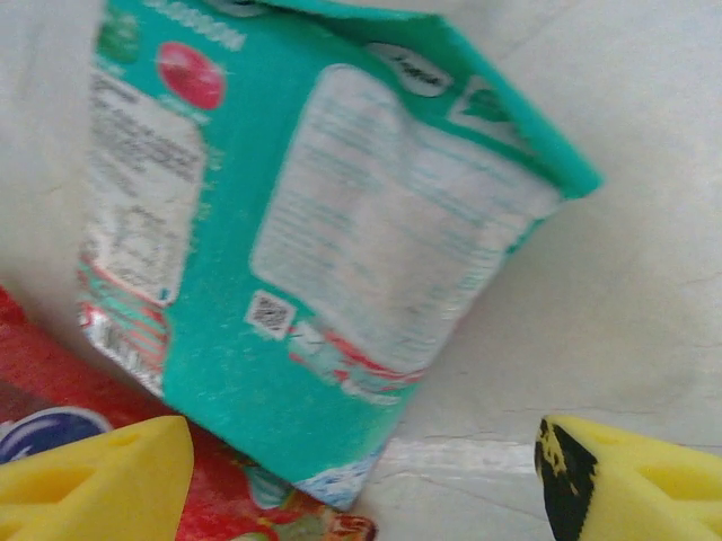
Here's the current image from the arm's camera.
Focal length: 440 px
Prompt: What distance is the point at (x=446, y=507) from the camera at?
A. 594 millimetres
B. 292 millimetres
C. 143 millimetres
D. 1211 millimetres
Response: C

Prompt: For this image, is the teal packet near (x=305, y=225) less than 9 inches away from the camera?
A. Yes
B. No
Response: A

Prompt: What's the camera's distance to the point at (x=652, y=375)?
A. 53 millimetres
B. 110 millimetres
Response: B

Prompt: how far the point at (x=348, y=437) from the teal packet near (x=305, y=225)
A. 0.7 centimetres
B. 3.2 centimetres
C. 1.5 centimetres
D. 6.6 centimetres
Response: D

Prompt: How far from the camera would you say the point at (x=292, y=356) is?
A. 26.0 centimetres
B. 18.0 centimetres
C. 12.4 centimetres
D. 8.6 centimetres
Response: C

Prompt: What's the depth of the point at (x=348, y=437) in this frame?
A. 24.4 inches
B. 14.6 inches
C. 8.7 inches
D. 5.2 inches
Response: D

